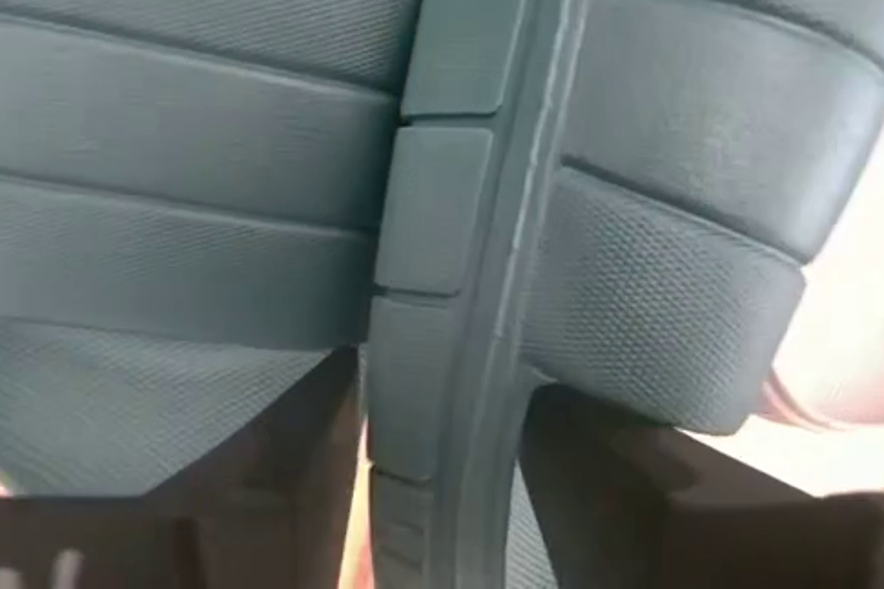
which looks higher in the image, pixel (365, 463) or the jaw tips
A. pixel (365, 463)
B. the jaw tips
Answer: B
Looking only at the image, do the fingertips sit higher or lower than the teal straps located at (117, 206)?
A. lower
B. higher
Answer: A
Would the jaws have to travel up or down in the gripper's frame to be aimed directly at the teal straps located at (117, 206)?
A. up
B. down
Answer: A
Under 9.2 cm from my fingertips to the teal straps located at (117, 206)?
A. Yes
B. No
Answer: A
